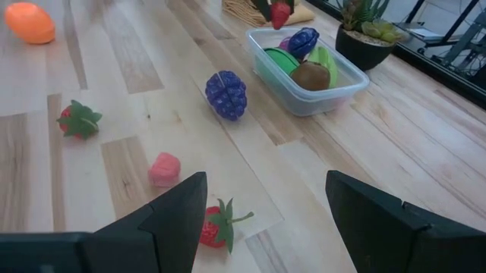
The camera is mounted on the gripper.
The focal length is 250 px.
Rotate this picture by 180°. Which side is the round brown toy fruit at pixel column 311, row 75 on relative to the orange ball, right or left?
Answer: left
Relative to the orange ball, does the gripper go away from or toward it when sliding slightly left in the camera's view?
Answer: toward
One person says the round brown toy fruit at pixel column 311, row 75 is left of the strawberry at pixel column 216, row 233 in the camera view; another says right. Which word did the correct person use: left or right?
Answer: right
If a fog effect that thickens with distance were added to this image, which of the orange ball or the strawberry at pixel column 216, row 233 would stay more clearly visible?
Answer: the strawberry
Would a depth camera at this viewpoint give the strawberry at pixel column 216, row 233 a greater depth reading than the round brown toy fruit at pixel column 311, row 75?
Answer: no
